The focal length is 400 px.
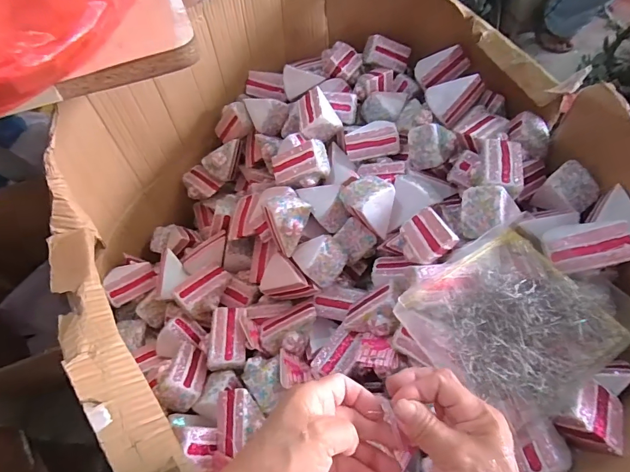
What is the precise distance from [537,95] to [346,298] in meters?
0.408

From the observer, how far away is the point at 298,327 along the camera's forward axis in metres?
0.548

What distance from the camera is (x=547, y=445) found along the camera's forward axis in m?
0.399

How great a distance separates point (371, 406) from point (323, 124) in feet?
1.616

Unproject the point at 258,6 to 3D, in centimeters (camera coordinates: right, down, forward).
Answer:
(-11.2, -44.9, 77.6)

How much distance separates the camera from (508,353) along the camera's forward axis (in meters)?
0.422

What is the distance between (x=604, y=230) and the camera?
1.554ft

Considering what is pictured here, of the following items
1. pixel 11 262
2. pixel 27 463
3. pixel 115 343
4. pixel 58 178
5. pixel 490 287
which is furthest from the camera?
pixel 11 262

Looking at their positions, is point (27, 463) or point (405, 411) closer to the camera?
point (405, 411)

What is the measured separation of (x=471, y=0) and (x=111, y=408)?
5.605 feet

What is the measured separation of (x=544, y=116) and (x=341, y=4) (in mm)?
447

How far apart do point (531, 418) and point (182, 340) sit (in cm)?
45.3

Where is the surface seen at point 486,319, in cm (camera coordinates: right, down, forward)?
(18.7, 9.2, 43.9)

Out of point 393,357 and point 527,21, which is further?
point 527,21

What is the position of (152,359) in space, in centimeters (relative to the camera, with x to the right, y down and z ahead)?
(-25.4, 19.3, 61.4)

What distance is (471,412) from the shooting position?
27.4 centimetres

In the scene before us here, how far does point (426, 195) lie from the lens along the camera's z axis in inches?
22.14

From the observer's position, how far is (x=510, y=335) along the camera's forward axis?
1.406 ft

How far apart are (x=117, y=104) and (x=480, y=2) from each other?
4.673ft

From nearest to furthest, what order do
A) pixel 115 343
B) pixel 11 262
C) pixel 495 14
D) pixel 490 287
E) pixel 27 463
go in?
pixel 115 343 < pixel 490 287 < pixel 27 463 < pixel 11 262 < pixel 495 14

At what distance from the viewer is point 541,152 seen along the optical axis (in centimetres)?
61.9

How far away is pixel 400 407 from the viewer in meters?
0.287

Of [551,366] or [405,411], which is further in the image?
[551,366]
